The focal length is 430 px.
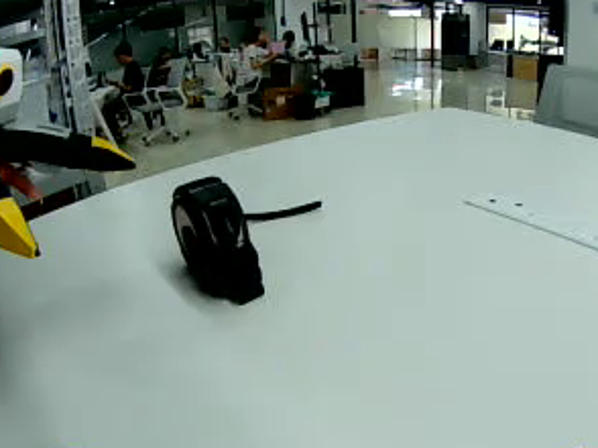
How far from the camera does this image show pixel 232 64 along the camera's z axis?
5.325 metres

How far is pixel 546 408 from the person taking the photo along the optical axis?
20.7 centimetres

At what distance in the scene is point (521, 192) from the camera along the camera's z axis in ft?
1.686

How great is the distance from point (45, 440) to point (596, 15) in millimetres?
5810

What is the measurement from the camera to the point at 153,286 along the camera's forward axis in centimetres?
37.3

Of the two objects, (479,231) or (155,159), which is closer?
(479,231)

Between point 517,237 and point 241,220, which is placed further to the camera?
point 517,237

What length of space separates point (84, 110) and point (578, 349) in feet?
3.702

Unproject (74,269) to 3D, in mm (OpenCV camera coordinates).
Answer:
(-242, 45, 416)

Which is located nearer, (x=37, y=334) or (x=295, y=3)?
(x=37, y=334)

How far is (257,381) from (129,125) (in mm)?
4907

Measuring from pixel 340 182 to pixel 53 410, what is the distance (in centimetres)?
44.6

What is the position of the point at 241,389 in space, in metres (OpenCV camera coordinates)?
(-0.037, 0.102, 0.252)

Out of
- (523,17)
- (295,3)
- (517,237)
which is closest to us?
(517,237)

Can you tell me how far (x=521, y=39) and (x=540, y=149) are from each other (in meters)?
5.552

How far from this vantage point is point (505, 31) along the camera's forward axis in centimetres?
514.7

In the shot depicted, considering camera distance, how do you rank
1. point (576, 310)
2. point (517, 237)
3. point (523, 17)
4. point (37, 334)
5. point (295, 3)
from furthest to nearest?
point (295, 3) > point (523, 17) > point (517, 237) > point (37, 334) > point (576, 310)

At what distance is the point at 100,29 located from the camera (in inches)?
218.33

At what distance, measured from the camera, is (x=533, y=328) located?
0.900 ft

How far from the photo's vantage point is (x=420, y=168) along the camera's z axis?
62.1cm

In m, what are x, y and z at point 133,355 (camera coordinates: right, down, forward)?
(-0.122, 0.093, 0.288)

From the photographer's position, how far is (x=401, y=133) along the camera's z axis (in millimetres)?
830

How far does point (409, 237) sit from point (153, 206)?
342 millimetres
